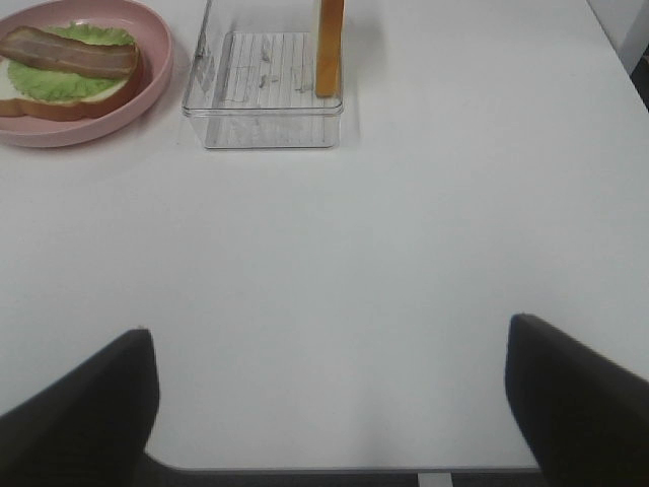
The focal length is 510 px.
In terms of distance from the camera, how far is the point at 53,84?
0.466m

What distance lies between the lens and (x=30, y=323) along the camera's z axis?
1.176ft

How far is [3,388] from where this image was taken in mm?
332

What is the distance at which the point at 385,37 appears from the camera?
544 millimetres

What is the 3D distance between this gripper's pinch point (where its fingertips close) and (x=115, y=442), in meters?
0.047

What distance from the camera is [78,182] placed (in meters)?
0.433

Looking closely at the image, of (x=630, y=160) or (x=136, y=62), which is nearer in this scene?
(x=630, y=160)

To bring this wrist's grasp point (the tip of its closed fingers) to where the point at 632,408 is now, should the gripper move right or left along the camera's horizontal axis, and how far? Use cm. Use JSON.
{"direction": "right", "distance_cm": 4.7}

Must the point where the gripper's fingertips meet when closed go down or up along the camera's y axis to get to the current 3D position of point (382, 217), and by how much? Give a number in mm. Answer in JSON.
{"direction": "up", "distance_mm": 38}

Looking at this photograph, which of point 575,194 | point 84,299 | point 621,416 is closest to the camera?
point 621,416

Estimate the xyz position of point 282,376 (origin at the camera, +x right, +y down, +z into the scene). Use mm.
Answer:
(-28, 99, 333)

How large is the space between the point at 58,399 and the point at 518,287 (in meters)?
0.337

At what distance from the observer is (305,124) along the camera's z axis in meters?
0.425

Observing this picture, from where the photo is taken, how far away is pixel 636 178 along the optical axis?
42.5 centimetres

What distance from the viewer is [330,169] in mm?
437

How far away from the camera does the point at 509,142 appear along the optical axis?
1.481ft

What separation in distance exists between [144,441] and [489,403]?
0.261 m

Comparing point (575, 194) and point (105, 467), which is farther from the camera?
point (575, 194)

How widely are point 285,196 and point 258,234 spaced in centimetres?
4.3

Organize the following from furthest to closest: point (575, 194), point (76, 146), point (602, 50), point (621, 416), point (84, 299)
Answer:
point (602, 50)
point (76, 146)
point (575, 194)
point (84, 299)
point (621, 416)

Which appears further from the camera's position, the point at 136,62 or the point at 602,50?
the point at 602,50

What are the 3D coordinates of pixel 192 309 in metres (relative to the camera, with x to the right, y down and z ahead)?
(-0.094, 0.060, 0.362)

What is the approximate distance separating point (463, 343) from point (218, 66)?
350mm

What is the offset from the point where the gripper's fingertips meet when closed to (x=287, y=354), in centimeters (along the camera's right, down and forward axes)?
(-2.5, 5.5, 22.1)

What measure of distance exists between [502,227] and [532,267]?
0.128ft

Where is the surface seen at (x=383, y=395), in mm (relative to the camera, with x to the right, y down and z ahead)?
(38, 108, 325)

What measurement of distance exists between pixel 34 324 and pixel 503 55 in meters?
0.484
